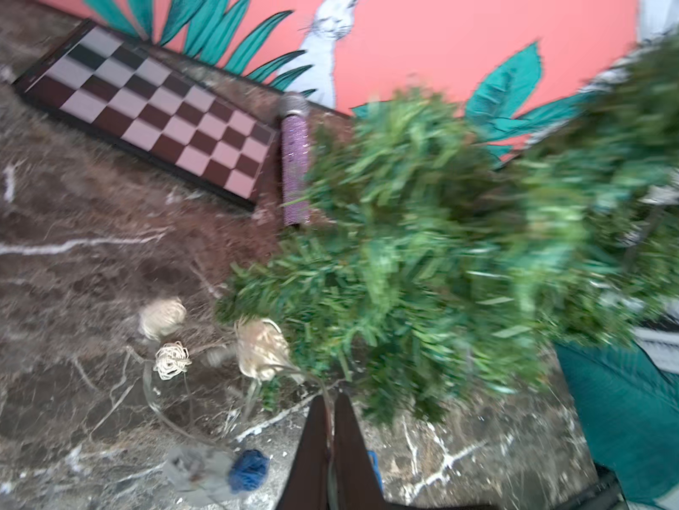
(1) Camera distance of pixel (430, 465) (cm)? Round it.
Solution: 43 centimeters
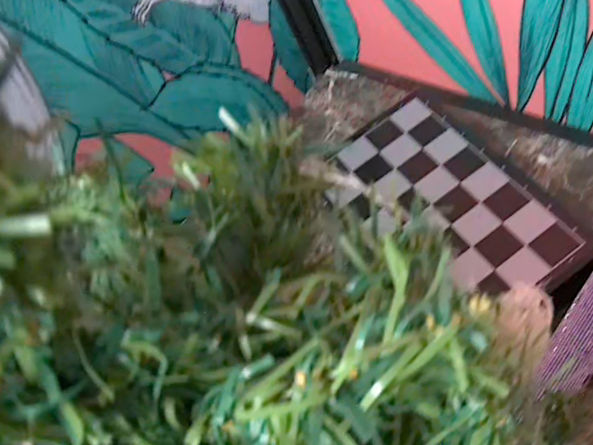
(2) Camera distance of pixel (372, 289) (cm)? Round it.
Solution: 14 centimeters
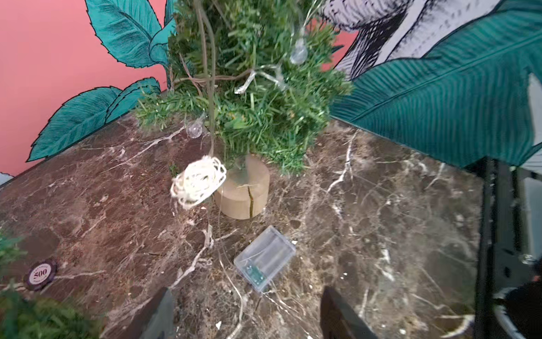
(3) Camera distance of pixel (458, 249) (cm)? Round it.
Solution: 39 centimeters
